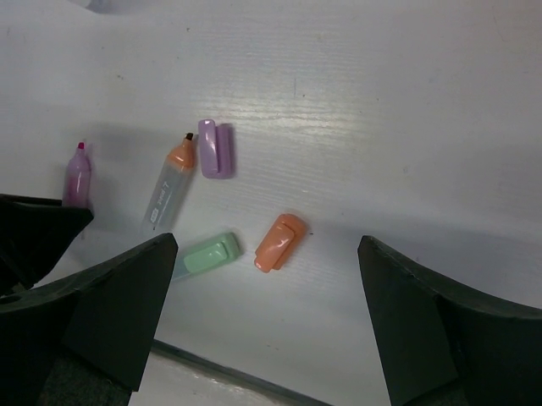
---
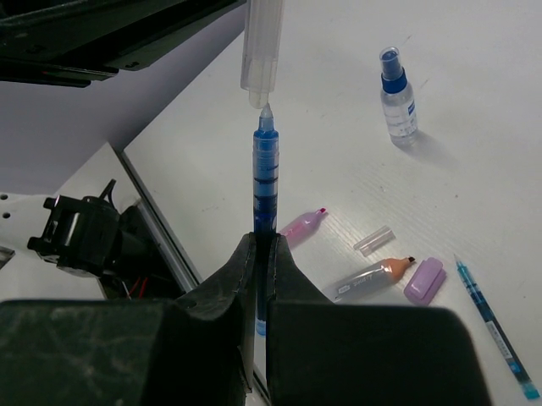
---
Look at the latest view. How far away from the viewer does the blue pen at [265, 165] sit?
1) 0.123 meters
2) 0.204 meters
1)
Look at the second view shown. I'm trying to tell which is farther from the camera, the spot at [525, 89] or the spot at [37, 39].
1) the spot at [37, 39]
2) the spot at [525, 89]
2)
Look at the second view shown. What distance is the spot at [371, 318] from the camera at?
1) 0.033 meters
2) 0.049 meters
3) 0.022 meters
1)
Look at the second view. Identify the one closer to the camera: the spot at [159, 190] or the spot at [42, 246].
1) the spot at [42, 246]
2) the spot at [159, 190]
1)
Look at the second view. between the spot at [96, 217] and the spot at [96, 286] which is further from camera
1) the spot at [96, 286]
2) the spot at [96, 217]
1)
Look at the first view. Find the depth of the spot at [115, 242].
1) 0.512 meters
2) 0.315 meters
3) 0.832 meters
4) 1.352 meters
2)
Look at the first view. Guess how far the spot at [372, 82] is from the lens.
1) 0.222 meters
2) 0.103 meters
1)
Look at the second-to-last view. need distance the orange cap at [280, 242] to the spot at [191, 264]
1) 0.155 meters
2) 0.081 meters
2)
